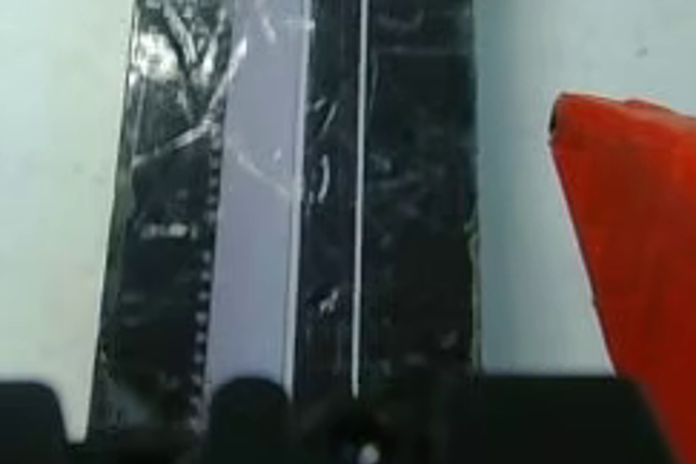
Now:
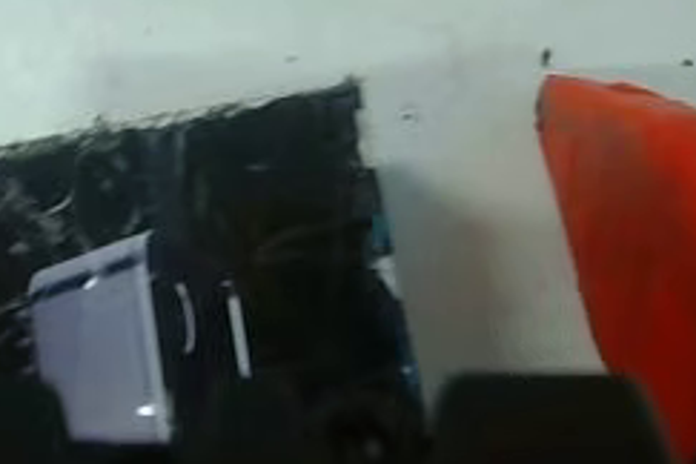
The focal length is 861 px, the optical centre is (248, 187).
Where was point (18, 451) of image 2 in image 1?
on the gripper
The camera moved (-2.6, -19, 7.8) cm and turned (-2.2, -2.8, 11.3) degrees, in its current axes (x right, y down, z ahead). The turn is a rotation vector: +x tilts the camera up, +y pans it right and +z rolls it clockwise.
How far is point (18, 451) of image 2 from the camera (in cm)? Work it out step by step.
Match in image 1: it moves with the camera, so can't triangulate
Estimated depth ≈ 5.6 cm
